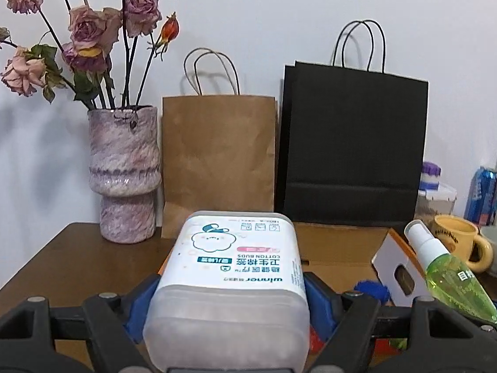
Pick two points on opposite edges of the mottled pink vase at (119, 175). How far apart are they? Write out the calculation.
True size ≈ 12.7 cm
Endpoints: (89, 177), (160, 173)
Size in pixels = sqrt((160 - 89)^2 + (177 - 173)^2) = 71 px
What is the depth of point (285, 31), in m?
0.569
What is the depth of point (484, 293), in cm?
14.8
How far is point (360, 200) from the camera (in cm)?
54.9
